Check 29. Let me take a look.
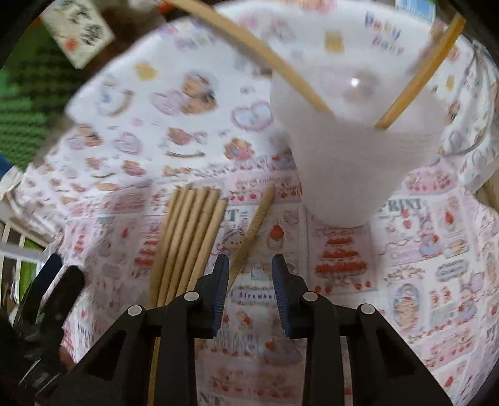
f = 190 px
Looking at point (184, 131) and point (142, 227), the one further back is point (142, 227).
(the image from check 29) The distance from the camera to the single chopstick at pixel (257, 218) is sixteen centimetres.
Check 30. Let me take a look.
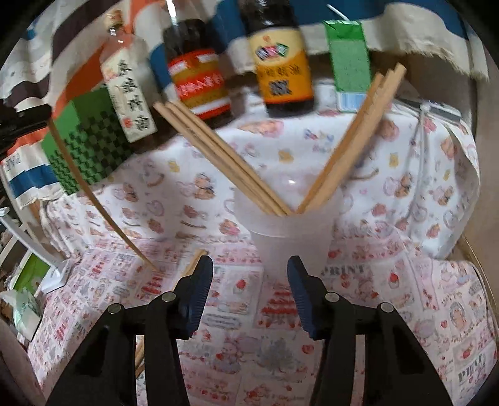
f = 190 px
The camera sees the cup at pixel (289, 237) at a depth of thirteen centimetres.
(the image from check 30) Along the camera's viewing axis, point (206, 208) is twenty-six centimetres out.
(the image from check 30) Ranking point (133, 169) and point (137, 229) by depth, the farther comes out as point (137, 229).
